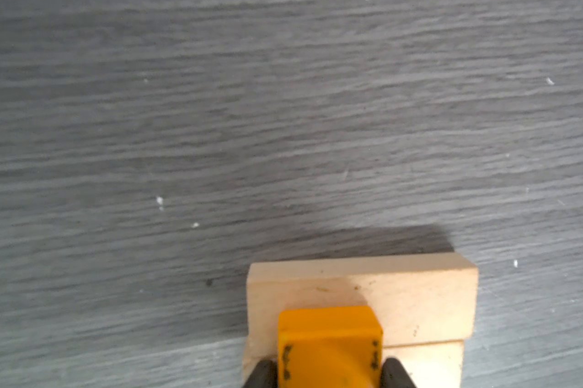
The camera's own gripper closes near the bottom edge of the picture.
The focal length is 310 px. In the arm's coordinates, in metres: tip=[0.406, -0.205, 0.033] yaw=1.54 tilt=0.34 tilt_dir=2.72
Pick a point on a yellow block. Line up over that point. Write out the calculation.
Yellow block: pixel (331, 338)
Where the gripper would land: (320, 382)
Error right in the image ≈ 0.001 m
Error up in the image ≈ 0.021 m
Image right, in the arm's axes = (cos(yaw), sin(yaw)) = (cos(1.54), sin(1.54)) = (0.031, 1.000)
Image up, in the arm's axes = (-sin(yaw), cos(yaw)) = (-1.000, 0.031)
Move = error right × image right + error up × image up = 0.001 × (0.031, 1.000) + 0.021 × (-1.000, 0.031) = (-0.021, 0.002) m
Target = tip + move = (0.406, -0.205) + (-0.021, 0.002) = (0.385, -0.203) m
Distance to move = √((-0.021)² + 0.002²) = 0.021 m
Lined up before the move (within 0.02 m)? 0.021 ≥ 0.02, so no
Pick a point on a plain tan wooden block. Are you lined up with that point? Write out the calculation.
Plain tan wooden block: pixel (419, 289)
Where the gripper would land: (320, 382)
Error right in the image ≈ 0.032 m
Error up in the image ≈ 0.026 m
Image right, in the arm's axes = (cos(yaw), sin(yaw)) = (cos(1.54), sin(1.54)) = (0.031, 1.000)
Image up, in the arm's axes = (-sin(yaw), cos(yaw)) = (-1.000, 0.031)
Move = error right × image right + error up × image up = 0.032 × (0.031, 1.000) + 0.026 × (-1.000, 0.031) = (-0.025, 0.033) m
Target = tip + move = (0.406, -0.205) + (-0.025, 0.033) = (0.381, -0.172) m
Distance to move = √((-0.025)² + 0.033²) = 0.041 m
Lined up (within 0.02 m)? 0.041 ≥ 0.02, so no
